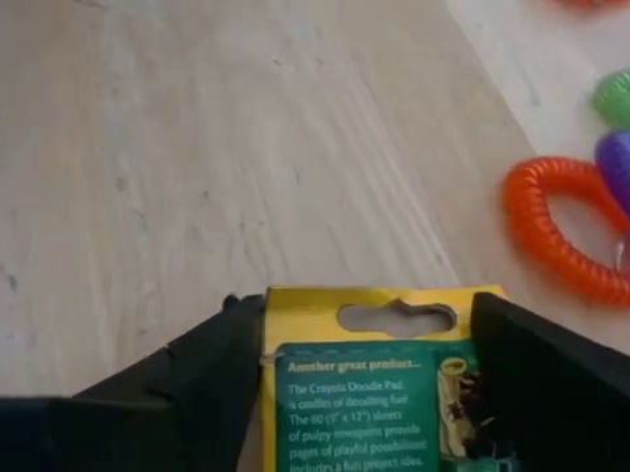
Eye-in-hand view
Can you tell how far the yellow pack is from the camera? 8.9 cm
